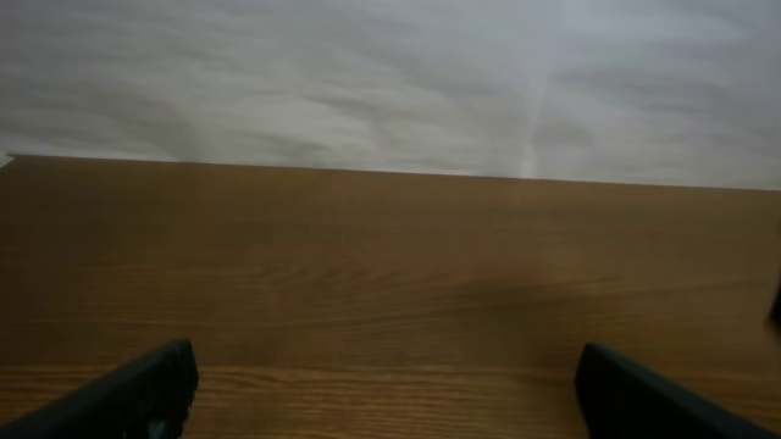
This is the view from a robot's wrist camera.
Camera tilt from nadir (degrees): 60
